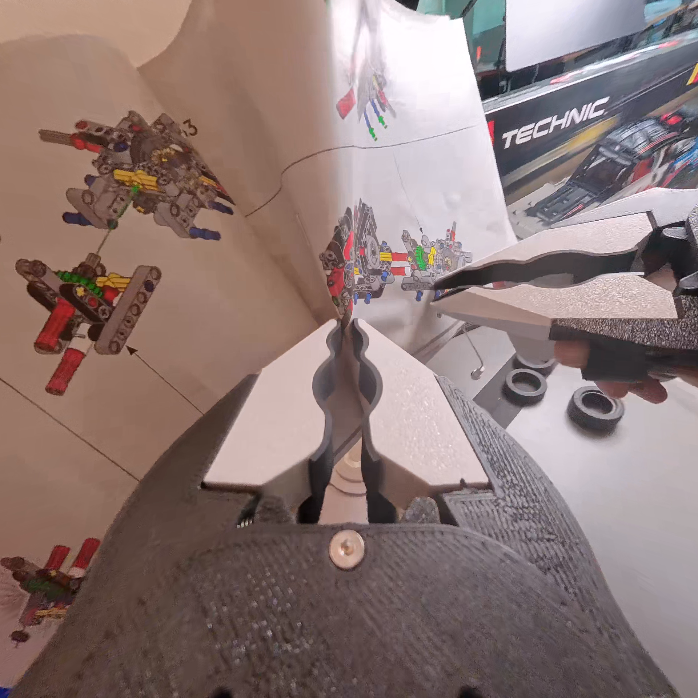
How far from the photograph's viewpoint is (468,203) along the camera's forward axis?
8.76 inches

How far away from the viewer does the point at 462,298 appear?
162 mm

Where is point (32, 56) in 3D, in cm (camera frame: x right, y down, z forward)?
(-10.3, -9.5, 9.5)

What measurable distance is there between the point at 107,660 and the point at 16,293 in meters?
0.12

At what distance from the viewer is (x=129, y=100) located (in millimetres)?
109

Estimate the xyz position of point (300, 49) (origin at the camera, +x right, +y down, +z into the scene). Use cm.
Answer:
(-1.9, -11.4, 11.2)

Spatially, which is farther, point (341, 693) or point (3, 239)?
point (3, 239)

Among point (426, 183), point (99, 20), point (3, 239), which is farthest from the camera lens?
point (426, 183)

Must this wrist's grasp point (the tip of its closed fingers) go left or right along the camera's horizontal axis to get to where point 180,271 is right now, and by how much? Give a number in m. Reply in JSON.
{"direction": "left", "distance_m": 0.071}

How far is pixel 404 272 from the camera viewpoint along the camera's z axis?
0.18 meters

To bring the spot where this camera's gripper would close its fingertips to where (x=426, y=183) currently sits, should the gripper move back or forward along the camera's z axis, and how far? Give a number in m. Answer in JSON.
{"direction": "forward", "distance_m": 0.041}

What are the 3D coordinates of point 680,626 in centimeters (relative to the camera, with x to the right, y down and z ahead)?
(22.7, 19.0, 20.0)

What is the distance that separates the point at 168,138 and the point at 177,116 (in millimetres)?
13

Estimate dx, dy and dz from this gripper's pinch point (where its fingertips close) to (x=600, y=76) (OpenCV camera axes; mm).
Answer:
(239, -245, 126)

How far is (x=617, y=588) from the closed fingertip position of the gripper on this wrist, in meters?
0.29

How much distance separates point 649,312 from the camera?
0.12 metres

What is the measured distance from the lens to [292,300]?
14.8cm

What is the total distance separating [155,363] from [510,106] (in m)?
0.36

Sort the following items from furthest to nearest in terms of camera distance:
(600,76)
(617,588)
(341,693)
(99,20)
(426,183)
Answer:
(600,76)
(617,588)
(426,183)
(99,20)
(341,693)

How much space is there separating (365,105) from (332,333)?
0.441 feet

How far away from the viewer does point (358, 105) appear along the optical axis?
6.12 inches

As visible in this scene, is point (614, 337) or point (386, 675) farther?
point (614, 337)

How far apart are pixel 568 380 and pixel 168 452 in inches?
16.19

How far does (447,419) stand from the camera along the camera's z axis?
0.264ft

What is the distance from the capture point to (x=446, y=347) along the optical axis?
1.404 feet

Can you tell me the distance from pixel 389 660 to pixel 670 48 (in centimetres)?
52.6
